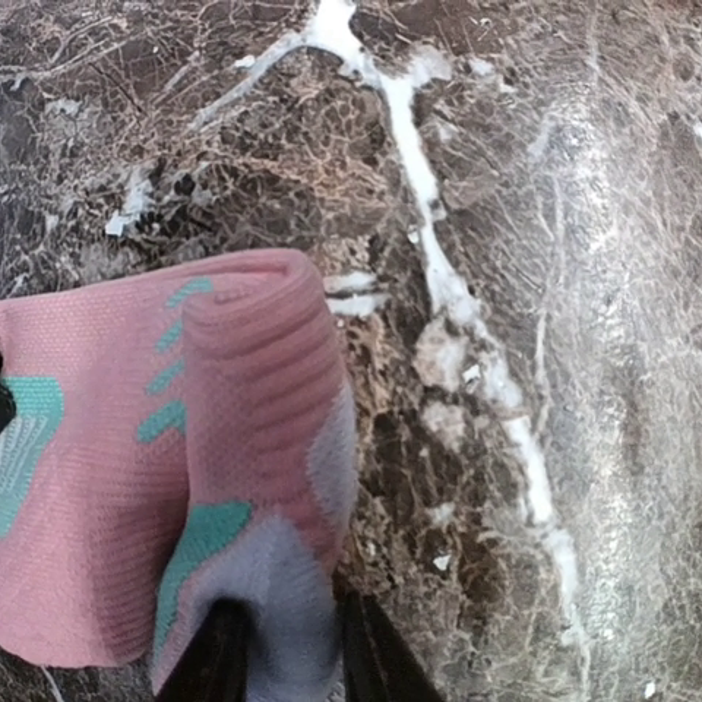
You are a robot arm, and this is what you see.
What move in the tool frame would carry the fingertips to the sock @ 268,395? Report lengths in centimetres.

0.5 centimeters left / 4.2 centimeters up / 1.9 centimeters forward

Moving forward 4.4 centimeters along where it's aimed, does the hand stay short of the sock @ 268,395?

nope

